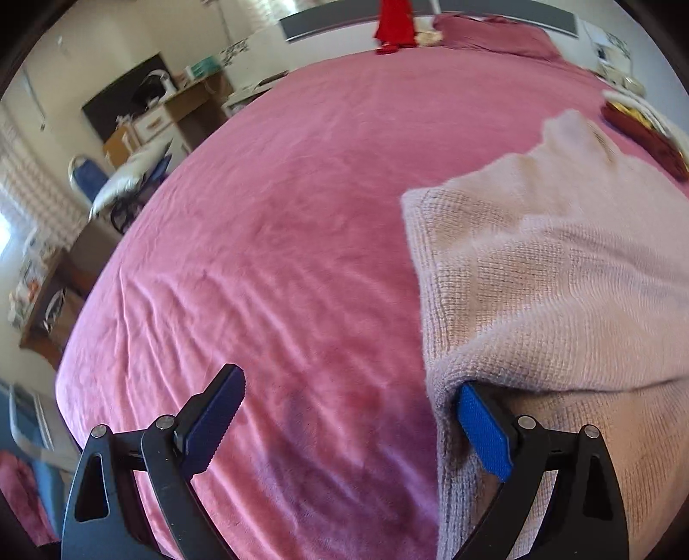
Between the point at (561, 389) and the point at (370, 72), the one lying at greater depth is the point at (370, 72).
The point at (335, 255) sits 17.2 cm from the camera.
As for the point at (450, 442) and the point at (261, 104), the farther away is the point at (261, 104).
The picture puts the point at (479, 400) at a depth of 7.8 cm.
